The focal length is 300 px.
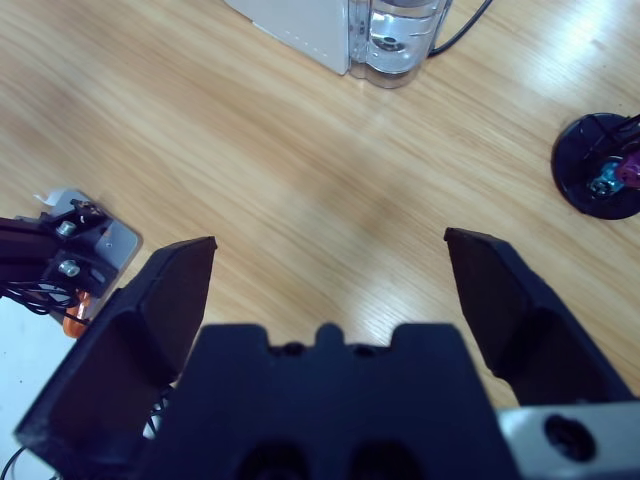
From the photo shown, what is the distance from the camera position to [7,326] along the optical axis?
33.5 centimetres

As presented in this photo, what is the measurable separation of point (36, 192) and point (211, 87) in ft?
0.790

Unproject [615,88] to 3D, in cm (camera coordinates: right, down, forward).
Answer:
(30.8, -17.7, 30.4)

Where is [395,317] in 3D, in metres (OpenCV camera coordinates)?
(0.069, 0.065, 0.304)

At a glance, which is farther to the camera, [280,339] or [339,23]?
[280,339]

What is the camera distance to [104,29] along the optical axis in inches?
13.78

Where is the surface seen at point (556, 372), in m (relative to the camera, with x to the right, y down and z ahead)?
(0.055, 0.029, 0.071)

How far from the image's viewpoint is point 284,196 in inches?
12.62

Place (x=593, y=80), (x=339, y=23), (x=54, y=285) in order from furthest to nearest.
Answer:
(x=593, y=80) > (x=54, y=285) > (x=339, y=23)

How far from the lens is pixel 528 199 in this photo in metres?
0.304

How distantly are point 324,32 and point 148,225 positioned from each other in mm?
268

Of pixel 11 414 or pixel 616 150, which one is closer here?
pixel 616 150

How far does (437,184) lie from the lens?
0.311 m

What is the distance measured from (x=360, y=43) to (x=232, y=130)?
158 mm

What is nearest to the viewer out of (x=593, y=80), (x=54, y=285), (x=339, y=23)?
(x=339, y=23)

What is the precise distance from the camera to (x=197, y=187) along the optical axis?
328 mm

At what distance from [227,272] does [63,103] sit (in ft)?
0.957

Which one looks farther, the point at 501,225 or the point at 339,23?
the point at 501,225

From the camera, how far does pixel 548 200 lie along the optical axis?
30.2 cm

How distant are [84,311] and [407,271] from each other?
0.342 metres

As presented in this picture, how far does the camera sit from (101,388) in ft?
0.215

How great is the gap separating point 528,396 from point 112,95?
462 millimetres

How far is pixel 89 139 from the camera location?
0.341 m
